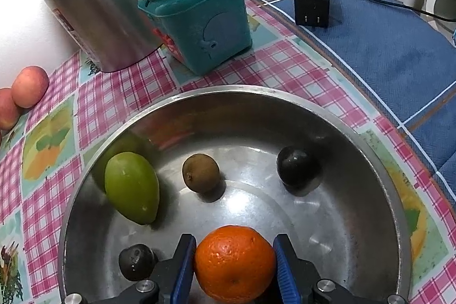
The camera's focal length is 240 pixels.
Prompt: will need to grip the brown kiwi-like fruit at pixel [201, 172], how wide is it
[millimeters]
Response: About 25 millimeters, judging by the image.

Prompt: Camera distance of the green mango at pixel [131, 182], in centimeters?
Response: That's 15.1 centimeters.

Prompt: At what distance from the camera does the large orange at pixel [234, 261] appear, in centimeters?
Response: I'd say 9.8 centimeters.

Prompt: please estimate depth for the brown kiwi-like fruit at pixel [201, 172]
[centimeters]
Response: Somewhere near 15.4 centimeters.

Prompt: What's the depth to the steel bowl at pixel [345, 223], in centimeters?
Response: Somewhere near 13.9 centimeters.

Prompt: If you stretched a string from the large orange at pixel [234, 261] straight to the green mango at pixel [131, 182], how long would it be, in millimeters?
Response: It comes to 91 millimeters.

